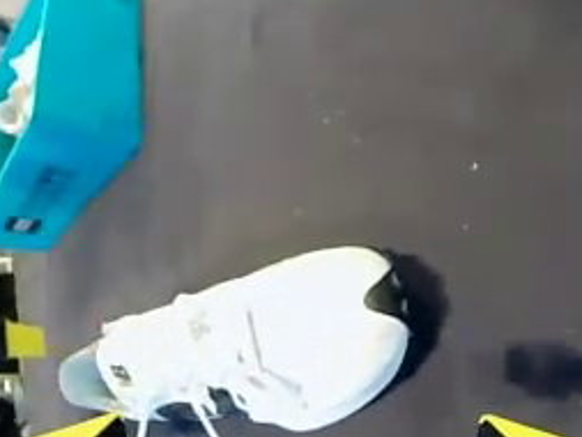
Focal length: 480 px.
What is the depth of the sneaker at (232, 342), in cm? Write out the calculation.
Physical span ≈ 8.8 cm
Edge pixels: (213, 285), (259, 423)
Span in the image = √((259 − 213)² + (423 − 285)²) = 145 px
Depth = focal length × physical span ÷ span in the image = 480 × 8.8 ÷ 145 = 29.1 cm
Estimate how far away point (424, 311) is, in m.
0.277
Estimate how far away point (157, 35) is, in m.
0.536
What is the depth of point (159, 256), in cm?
47.9
